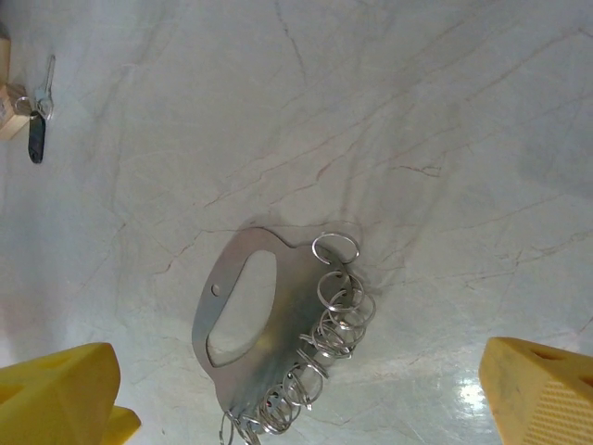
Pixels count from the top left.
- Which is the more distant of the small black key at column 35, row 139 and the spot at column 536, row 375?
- The small black key at column 35, row 139
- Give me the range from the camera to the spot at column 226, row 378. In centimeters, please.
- 24.8 cm
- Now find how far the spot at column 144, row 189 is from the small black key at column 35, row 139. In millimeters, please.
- 148 mm
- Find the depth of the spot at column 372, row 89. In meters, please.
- 0.161 m
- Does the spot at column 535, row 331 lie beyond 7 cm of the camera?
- Yes
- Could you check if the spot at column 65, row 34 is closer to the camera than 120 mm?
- No
